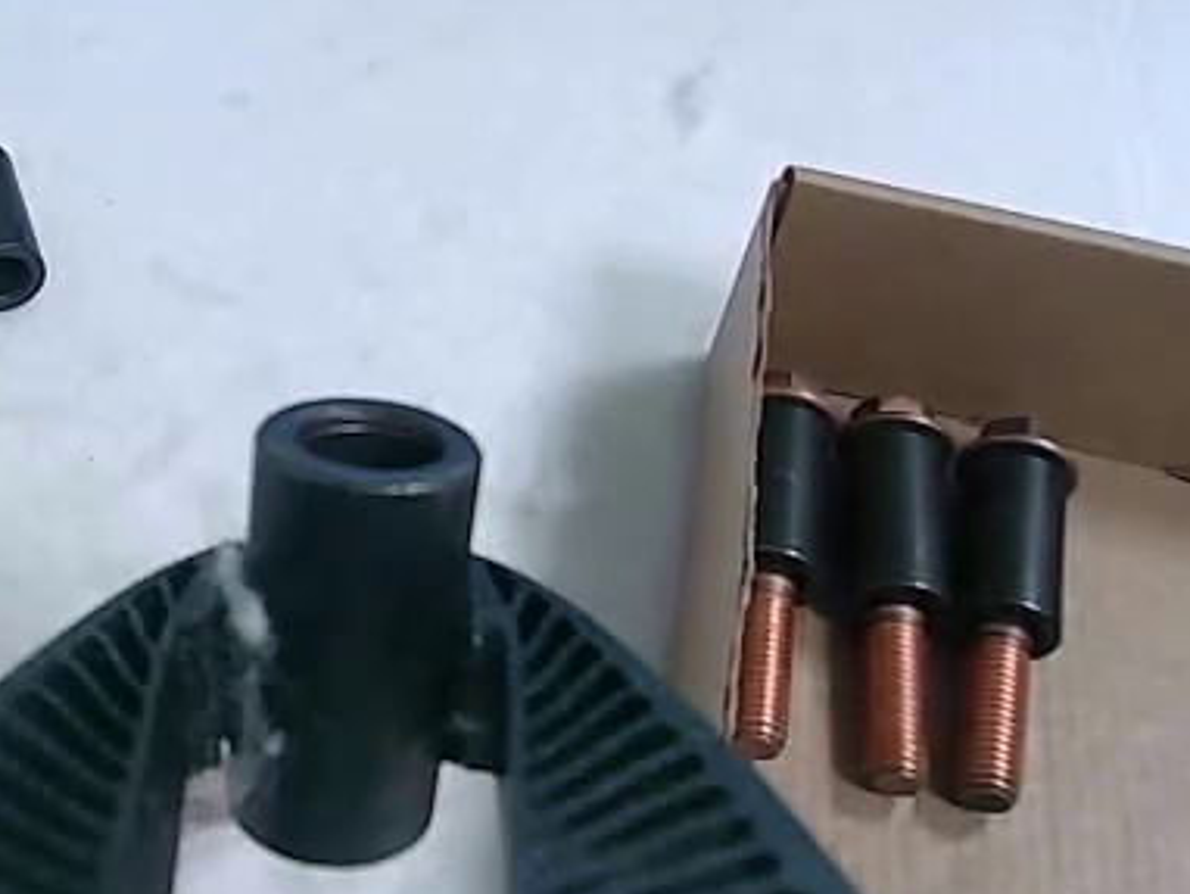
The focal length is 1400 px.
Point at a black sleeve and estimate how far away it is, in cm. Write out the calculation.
Pixel: (362, 552)
Edge pixels: (333, 865), (358, 398)
Size in the image = √((358 − 333)² + (865 − 398)²) = 468 px
Physical size ≈ 4.3 cm
Distance = focal length × physical size / size in the image = 1400 × 4.3 / 468 = 12.9 cm
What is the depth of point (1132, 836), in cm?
22.6
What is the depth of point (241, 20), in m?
0.35
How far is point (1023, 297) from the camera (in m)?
0.25
